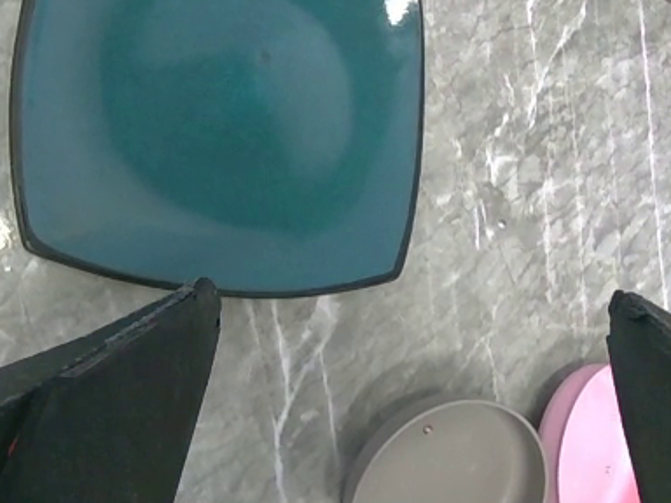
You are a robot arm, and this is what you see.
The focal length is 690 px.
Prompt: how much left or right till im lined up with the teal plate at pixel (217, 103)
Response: 3.9 inches left

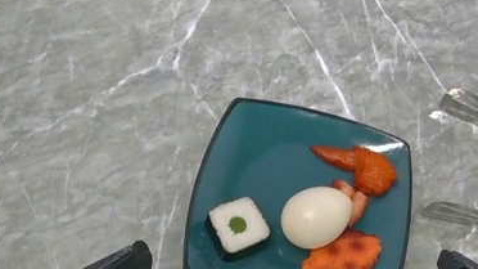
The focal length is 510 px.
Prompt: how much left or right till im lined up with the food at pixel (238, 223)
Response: 2.2 inches left

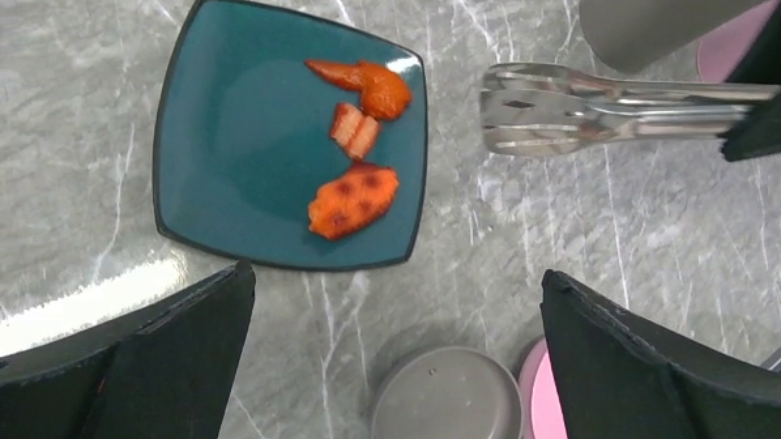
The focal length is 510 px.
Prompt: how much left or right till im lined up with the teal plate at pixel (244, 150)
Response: 4.4 inches left

